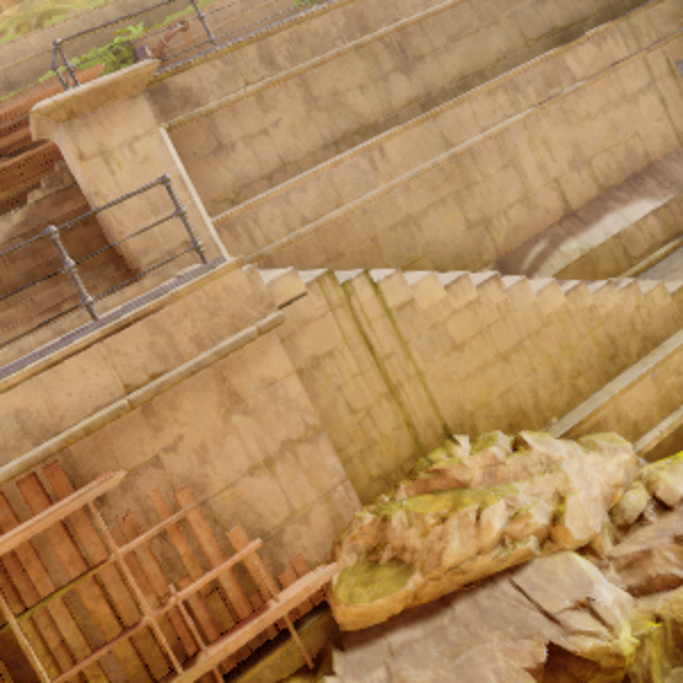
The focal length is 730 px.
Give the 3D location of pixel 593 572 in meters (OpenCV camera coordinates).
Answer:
(2.42, 2.16, 7.63)

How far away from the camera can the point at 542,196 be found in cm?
1166

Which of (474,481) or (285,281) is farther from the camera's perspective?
(474,481)

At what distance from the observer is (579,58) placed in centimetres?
1181

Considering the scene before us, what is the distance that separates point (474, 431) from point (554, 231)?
482 centimetres

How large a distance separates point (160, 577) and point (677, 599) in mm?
4792

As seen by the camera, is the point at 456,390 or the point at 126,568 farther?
the point at 456,390

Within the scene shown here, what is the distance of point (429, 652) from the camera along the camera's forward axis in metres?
7.13

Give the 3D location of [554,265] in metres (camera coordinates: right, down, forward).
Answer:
(3.28, -1.25, 11.38)

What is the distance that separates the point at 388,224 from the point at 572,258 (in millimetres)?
3048

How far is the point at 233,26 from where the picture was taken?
1662cm

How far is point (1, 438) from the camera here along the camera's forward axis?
636cm

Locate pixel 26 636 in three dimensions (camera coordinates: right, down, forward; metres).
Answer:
(-2.67, 2.43, 6.51)

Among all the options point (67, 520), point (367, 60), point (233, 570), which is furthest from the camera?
point (367, 60)

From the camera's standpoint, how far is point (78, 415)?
260 inches

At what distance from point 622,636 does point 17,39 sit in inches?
698

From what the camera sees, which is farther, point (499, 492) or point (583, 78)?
point (583, 78)

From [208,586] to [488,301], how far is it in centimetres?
410

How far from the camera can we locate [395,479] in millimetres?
7919

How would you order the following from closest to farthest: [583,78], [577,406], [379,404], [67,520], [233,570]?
[67,520], [233,570], [379,404], [577,406], [583,78]

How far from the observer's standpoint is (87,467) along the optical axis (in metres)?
6.66

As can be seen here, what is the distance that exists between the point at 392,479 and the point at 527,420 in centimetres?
176

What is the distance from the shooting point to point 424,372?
7987 mm
